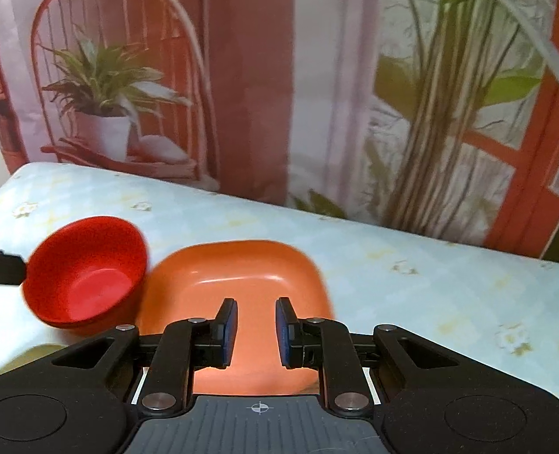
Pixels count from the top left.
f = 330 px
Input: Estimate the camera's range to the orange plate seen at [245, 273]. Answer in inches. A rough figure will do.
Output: roughly 12 inches
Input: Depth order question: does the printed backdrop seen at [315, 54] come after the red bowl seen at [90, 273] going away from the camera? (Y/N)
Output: Y
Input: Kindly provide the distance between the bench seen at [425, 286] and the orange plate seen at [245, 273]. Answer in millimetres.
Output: roughly 181 millimetres
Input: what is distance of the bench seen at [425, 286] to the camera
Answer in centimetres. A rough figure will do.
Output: roughly 31 centimetres
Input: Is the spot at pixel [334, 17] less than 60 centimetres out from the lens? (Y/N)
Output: Y
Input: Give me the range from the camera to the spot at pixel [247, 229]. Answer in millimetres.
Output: roughly 367 millimetres
